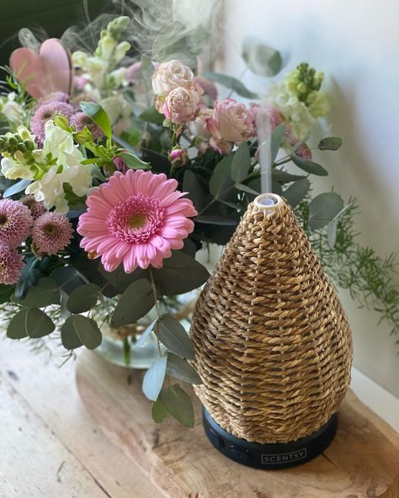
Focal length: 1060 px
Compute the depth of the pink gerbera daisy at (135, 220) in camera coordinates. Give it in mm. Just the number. 901
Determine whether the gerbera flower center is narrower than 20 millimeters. No.
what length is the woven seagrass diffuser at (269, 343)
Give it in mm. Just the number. 240
